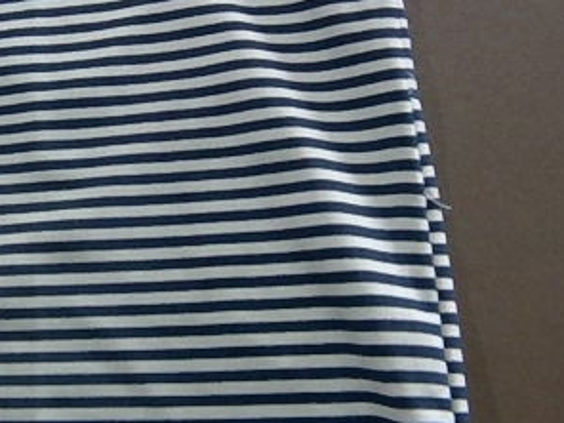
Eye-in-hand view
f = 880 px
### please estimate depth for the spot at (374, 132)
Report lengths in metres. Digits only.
0.250

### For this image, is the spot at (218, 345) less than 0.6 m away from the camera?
yes

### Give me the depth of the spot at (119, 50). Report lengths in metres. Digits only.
0.262

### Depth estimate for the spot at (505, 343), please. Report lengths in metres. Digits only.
0.241

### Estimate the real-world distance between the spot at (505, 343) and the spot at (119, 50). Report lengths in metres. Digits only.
0.137

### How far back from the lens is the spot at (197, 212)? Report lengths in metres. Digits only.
0.250

